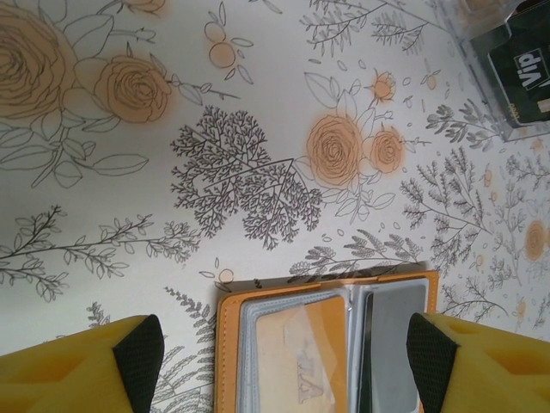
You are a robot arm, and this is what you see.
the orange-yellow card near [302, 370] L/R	right
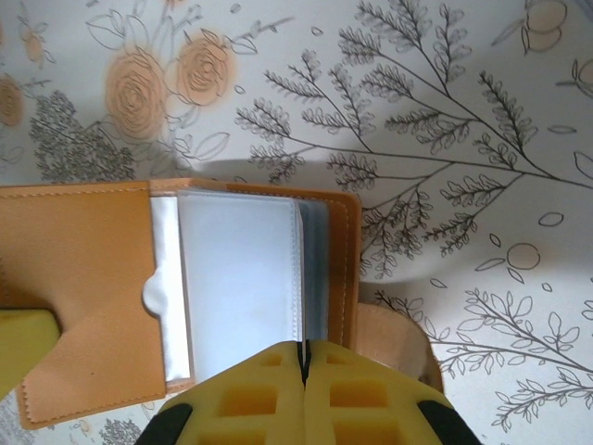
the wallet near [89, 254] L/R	left
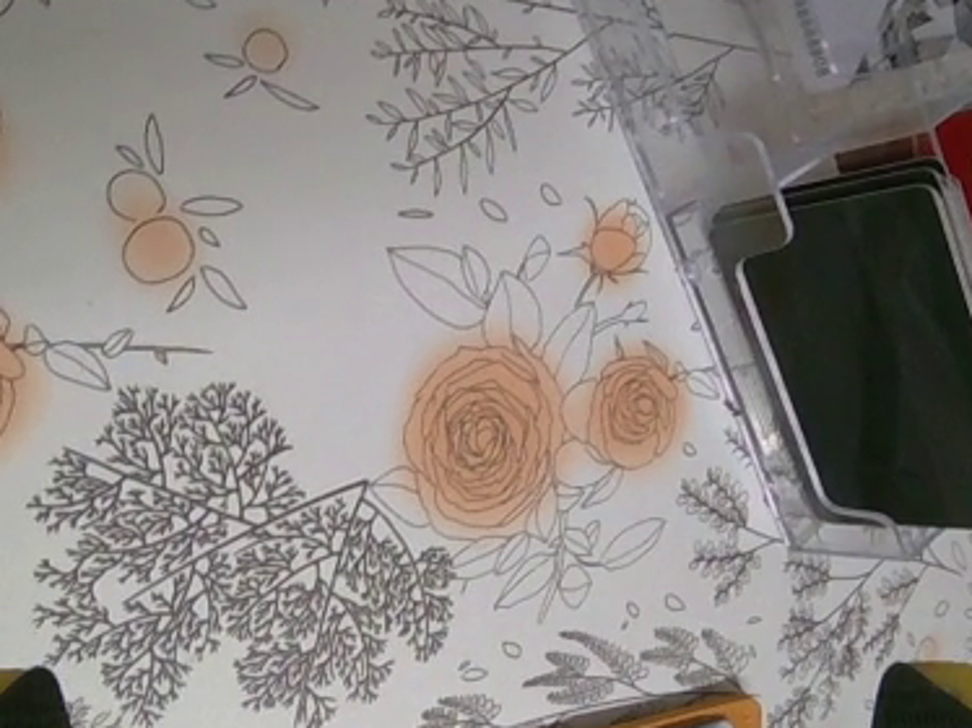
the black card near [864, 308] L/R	right
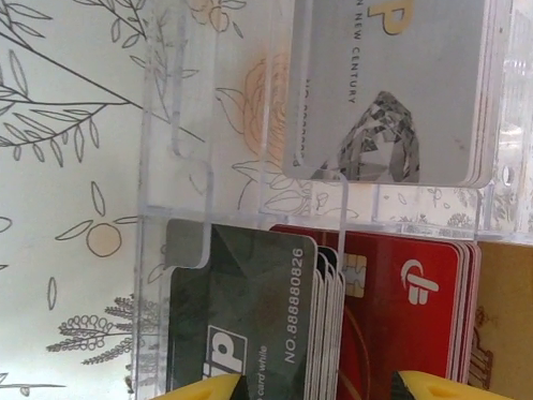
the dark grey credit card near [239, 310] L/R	left
